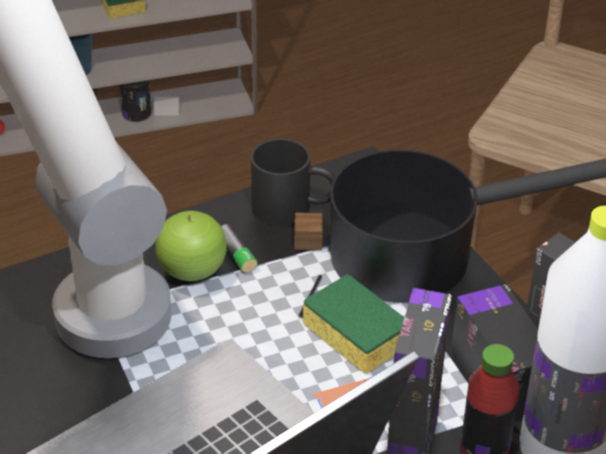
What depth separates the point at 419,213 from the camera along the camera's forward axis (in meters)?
1.701

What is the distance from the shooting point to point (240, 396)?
4.779ft

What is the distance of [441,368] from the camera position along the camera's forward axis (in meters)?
1.372

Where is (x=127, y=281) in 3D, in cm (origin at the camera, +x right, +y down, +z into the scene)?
(-19.0, 5.9, 148.4)

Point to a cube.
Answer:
[308, 231]

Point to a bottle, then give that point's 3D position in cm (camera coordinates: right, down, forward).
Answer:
[490, 404], at (18.3, 17.3, 133.9)

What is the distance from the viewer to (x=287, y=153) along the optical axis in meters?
1.701

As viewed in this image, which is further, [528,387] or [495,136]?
[495,136]

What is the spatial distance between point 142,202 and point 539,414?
0.453 metres

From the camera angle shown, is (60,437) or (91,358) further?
(91,358)

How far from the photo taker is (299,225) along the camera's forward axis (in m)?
1.638

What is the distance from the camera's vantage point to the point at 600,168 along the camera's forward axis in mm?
1589

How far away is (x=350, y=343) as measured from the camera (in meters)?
1.493

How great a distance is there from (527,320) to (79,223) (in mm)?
479

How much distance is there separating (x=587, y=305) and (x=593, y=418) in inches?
5.92

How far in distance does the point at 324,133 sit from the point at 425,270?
1885mm

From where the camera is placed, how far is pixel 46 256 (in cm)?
164.1

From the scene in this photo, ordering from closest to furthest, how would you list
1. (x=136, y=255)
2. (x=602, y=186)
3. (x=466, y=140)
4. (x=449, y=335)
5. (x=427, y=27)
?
(x=136, y=255), (x=449, y=335), (x=602, y=186), (x=466, y=140), (x=427, y=27)

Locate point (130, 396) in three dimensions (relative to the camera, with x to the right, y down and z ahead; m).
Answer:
(-0.183, 0.180, 1.455)
